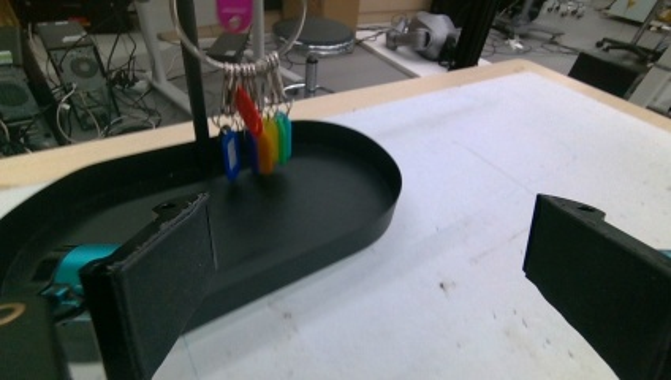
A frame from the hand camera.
Q1. I want to know how far the spot at (358, 32) is from the camera. [m] Leave out the unit.
A1. 2.672

Q2. What depth would a depth sensor at the camera report for the spot at (363, 322) in m? Leave out the unit.
A2. 0.226

Q3. What's the as-the-crow-flies distance from the spot at (253, 89) to the spot at (122, 103) in m? Leave out the unit.
A3. 1.666

Q4. The spot at (122, 103) vs the spot at (5, 244): how much deeper into the scene is the first in m? Leave out the unit.
A4. 1.375

Q5. Please report the distance between the lens and the spot at (200, 273). [m] Leave out the unit.
A5. 0.085

Q6. Need depth of the spot at (211, 162) from the camera. [m] Leave out the unit.
A6. 0.315

Q7. Please tell me the depth of the spot at (253, 89) as seen from the camera. [m] Leave out the unit.
A7. 0.260

